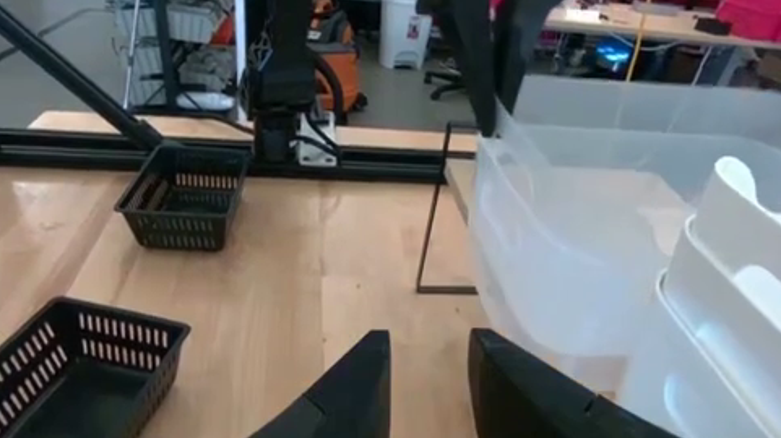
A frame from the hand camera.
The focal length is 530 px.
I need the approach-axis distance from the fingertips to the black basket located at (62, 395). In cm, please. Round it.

23 cm

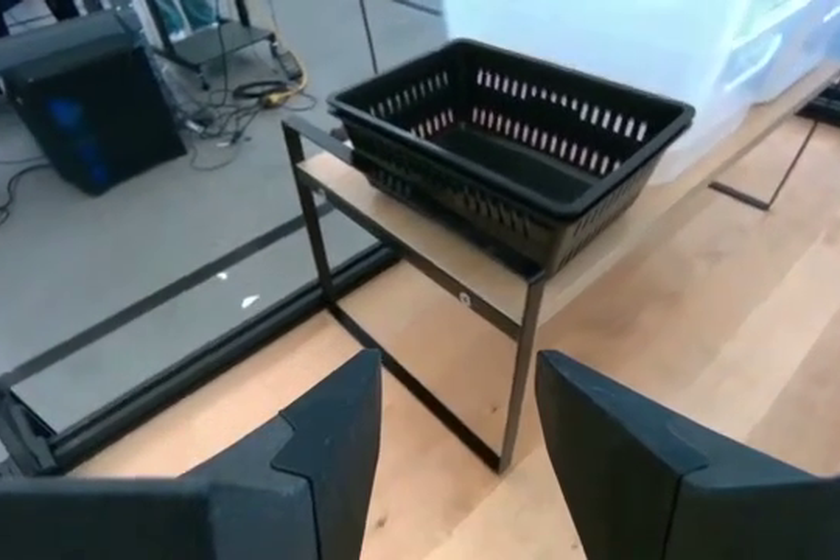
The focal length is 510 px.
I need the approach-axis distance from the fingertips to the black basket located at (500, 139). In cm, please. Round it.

24 cm

